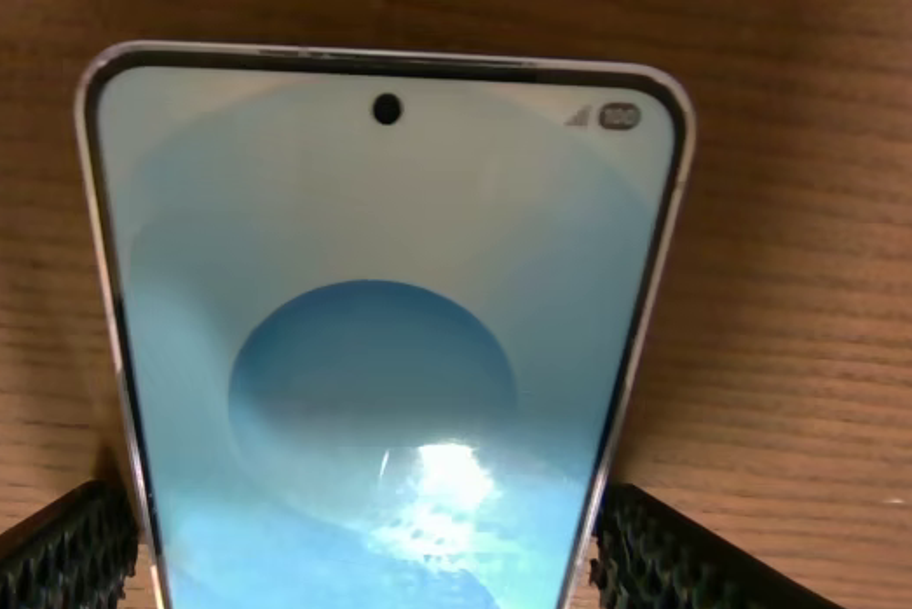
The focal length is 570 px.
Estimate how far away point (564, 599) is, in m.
0.099
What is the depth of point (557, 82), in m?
0.067
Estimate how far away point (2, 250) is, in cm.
7.8
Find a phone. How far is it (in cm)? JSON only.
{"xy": [386, 215], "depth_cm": 7.1}
